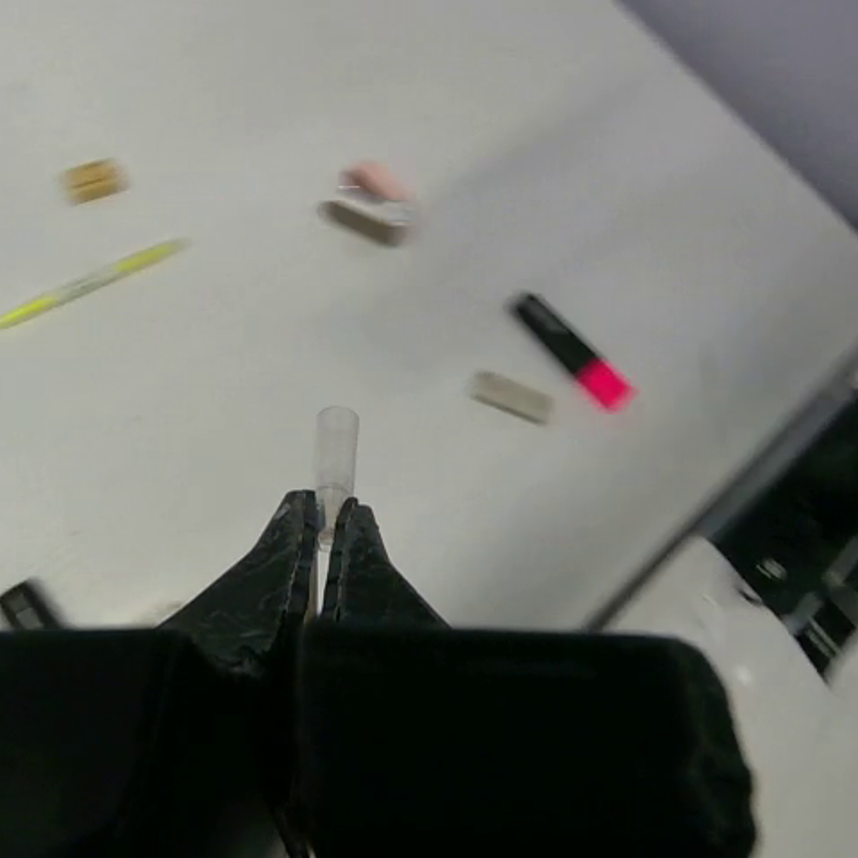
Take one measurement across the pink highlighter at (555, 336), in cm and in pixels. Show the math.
Physical size ≈ 11.0 cm
Opposite edges: (517, 298), (624, 405)
Apparent size = √((624 − 517)² + (405 − 298)²) = 151 px
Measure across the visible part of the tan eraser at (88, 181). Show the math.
Physical size ≈ 4.0 cm
Opposite edges: (67, 189), (119, 171)
Apparent size = √((119 − 67)² + (189 − 171)²) = 55 px
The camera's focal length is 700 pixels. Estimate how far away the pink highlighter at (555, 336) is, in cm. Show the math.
Depth = focal length × physical size ÷ apparent size = 700 × 11.0 ÷ 151 = 51.0 cm
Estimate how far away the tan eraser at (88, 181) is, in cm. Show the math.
Depth = focal length × physical size ÷ apparent size = 700 × 4.0 ÷ 55 = 50.9 cm
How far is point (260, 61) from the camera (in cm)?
56.8
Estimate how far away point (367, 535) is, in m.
0.118
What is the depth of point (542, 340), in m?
0.514
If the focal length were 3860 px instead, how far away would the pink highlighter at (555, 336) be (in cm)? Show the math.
Depth = focal length × physical size ÷ apparent size = 3860 × 11.0 ÷ 151 = 281.2 cm
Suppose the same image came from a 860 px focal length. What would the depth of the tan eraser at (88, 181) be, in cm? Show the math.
Depth = focal length × physical size ÷ apparent size = 860 × 4.0 ÷ 55 = 62.5 cm
